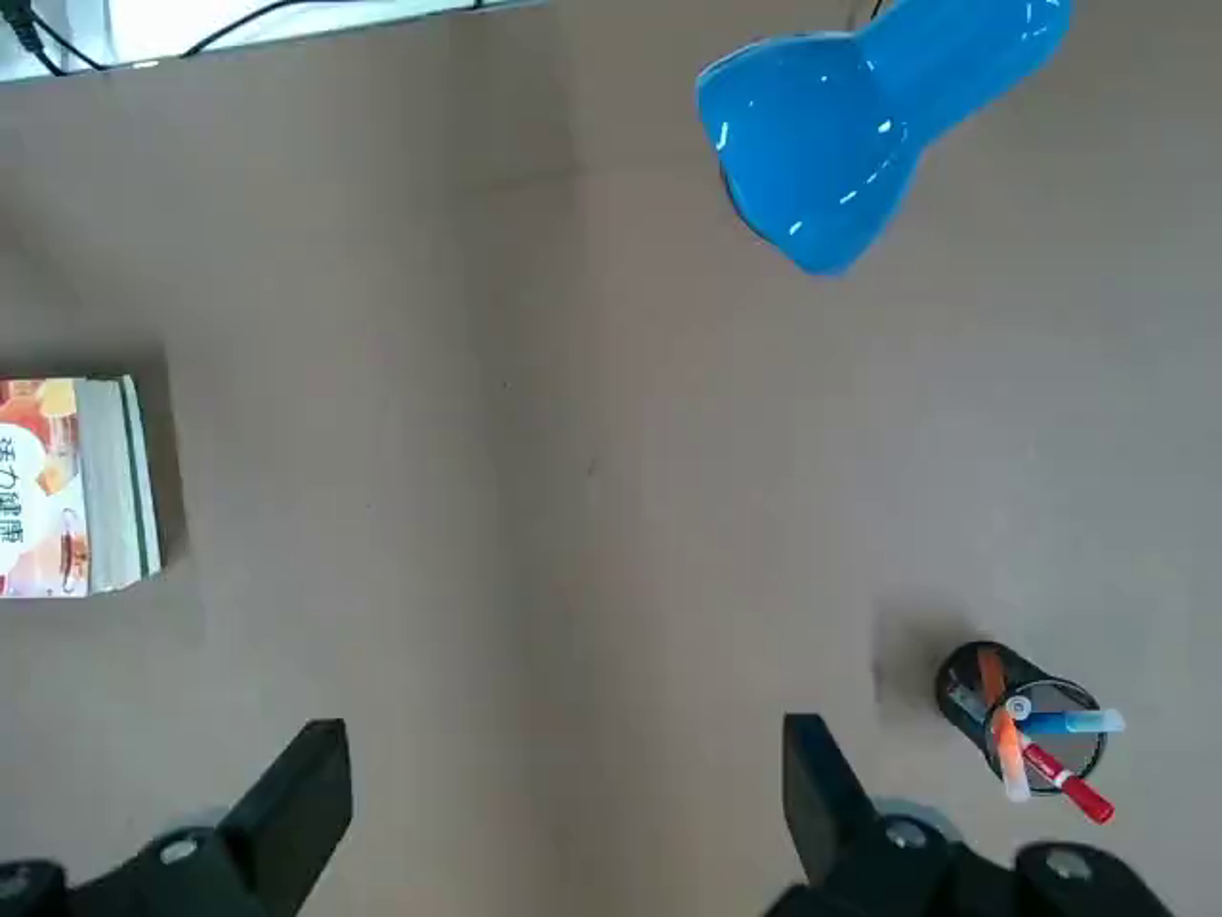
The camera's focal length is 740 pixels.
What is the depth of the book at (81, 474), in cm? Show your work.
Real size ≈ 17.0 cm
Endpoints: (81, 379), (81, 595)
Apparent size = 595 − 379 = 216 px
Depth = focal length × real size / apparent size = 740 × 17.0 / 216 = 58.2 cm
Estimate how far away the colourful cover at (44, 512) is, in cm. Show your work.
Real size ≈ 17.0 cm
Endpoints: (44, 381), (44, 597)
Apparent size = 597 − 381 = 216 px
Depth = focal length × real size / apparent size = 740 × 17.0 / 216 = 58.2 cm
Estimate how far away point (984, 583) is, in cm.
62.5
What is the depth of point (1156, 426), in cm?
61.1
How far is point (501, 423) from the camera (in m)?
0.621
